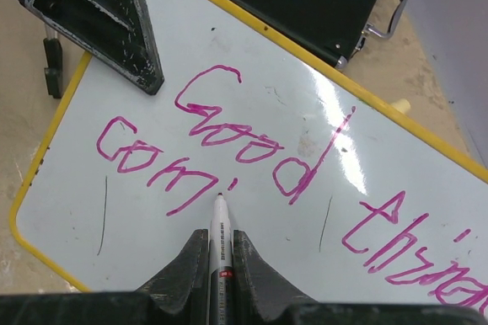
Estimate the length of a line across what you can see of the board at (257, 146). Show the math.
Physical span ≈ 25.3 cm
Endpoints: (47, 134), (470, 160)
Apparent span = √((470 − 47)² + (160 − 134)²) = 424 px
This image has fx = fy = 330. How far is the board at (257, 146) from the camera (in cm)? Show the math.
Distance from the camera = focal length × physical span ÷ apparent span = 330 × 25.3 ÷ 424 = 19.7 cm
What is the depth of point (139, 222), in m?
0.21
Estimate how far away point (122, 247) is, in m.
0.22
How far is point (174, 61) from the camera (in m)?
0.19
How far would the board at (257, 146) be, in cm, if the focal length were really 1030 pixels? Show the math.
Distance from the camera = focal length × physical span ÷ apparent span = 1030 × 25.3 ÷ 424 = 61.5 cm
